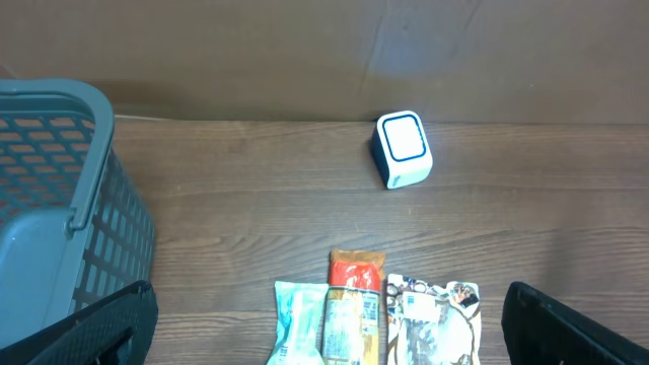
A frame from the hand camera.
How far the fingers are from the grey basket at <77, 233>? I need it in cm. My estimate: 30.5 centimetres.
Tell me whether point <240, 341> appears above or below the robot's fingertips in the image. In the image, point <240, 341> is below the robot's fingertips.
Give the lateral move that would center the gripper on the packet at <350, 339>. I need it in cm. Should be 3.5 centimetres right.
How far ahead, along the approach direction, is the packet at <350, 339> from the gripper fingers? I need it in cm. Estimated 26.1 centimetres.
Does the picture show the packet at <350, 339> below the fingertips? Yes.
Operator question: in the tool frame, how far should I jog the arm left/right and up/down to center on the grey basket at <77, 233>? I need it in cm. Go 22.8 centimetres left and 10.0 centimetres down.
